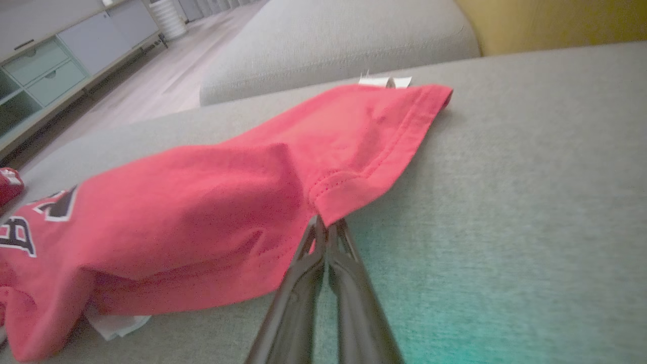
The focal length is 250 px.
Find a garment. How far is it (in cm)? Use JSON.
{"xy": [202, 217], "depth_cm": 12.3}
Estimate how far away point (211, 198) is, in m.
0.12
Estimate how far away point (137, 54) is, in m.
2.58
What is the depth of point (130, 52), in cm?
216.2
